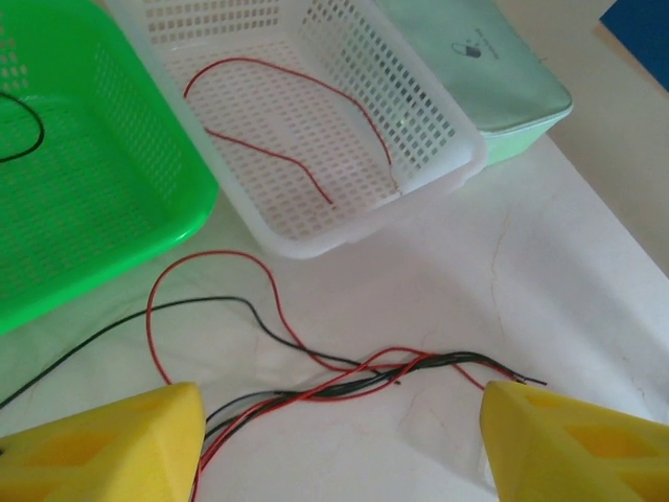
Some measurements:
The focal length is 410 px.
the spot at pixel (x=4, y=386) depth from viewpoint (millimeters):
289
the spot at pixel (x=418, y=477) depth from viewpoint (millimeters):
354
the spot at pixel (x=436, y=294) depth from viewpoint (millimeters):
442
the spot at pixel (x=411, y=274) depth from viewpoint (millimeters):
443
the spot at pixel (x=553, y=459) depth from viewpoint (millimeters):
64
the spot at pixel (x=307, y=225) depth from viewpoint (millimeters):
420
